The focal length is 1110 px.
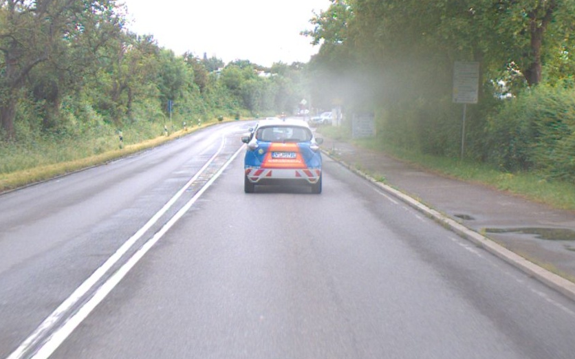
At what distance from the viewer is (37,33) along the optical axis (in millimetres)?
44035

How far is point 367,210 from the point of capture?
728 inches

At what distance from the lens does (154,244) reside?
43.3 ft

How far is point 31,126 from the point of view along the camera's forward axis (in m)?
50.8

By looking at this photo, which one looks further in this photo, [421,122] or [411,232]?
[421,122]

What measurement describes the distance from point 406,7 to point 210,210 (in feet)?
52.3

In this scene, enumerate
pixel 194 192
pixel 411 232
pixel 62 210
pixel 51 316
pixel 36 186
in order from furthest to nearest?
pixel 36 186 → pixel 194 192 → pixel 62 210 → pixel 411 232 → pixel 51 316

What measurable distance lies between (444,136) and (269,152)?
1745 cm

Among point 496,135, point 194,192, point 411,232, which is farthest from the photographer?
point 496,135

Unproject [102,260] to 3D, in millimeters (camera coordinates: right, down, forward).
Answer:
(-1926, 801, 11637)

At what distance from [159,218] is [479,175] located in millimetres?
11767

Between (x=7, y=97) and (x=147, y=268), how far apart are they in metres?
35.4

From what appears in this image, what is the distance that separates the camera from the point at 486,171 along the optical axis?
2653 centimetres

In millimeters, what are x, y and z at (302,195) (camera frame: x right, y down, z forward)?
(299, 297, 21666)

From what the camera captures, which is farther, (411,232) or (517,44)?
(517,44)

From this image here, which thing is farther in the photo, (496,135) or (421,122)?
(421,122)

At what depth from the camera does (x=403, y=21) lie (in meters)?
32.8

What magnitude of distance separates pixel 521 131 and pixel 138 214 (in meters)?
13.6

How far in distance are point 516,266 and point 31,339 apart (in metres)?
5.88

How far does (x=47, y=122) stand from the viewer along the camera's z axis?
54367 mm

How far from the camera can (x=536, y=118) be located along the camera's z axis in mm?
26009

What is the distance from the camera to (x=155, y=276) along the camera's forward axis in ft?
34.7

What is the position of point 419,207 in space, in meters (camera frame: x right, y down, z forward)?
(2.27, 0.46, 19.21)
